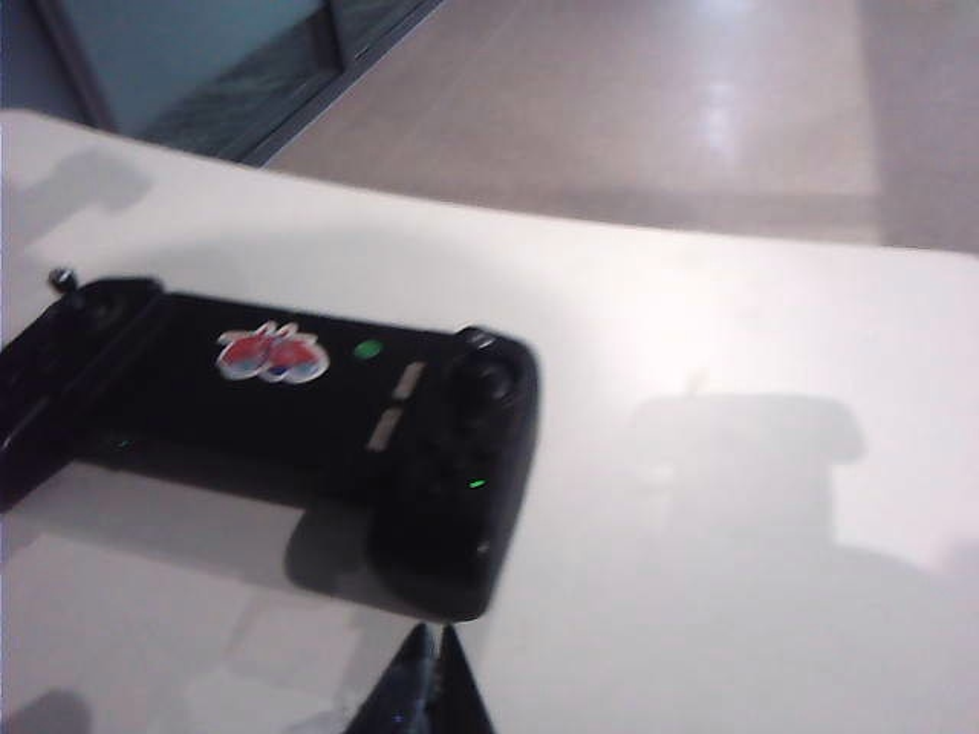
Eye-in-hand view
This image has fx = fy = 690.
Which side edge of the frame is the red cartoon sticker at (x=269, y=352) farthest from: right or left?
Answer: right
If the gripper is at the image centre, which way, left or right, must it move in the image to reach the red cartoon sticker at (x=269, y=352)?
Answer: left
